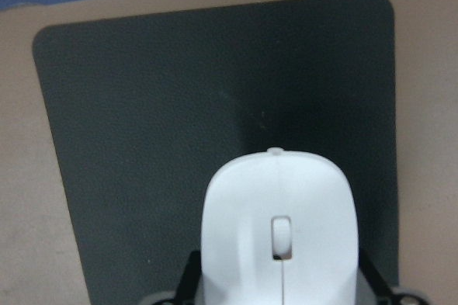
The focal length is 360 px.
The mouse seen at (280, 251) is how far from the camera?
13.3 cm

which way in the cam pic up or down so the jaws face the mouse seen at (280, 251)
up

